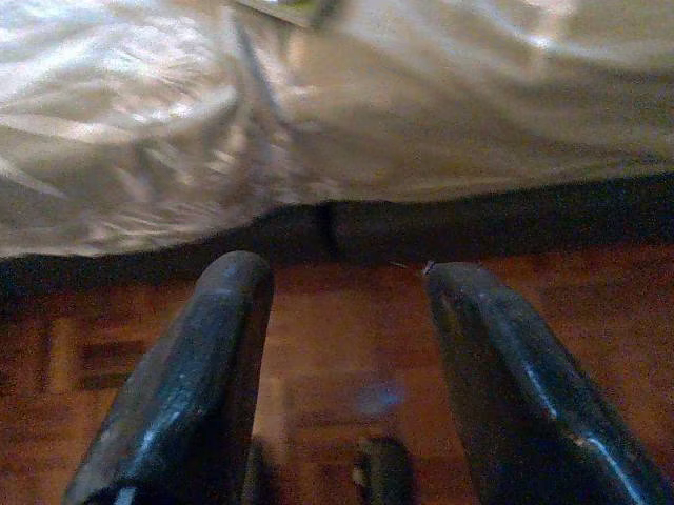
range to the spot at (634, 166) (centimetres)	35.5
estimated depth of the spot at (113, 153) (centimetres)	32.3
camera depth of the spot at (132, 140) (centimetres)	31.7
